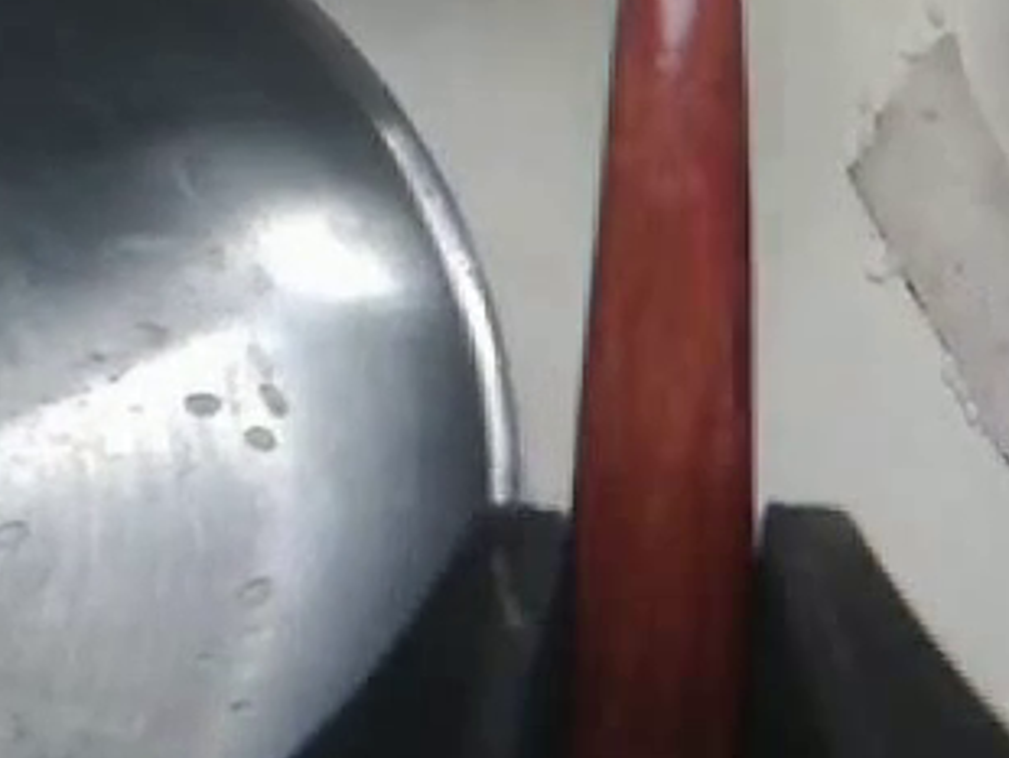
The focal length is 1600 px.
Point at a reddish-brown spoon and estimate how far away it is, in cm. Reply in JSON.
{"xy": [662, 505], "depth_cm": 11.0}
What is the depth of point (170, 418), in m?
0.217
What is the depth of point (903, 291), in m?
0.274
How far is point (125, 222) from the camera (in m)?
0.211
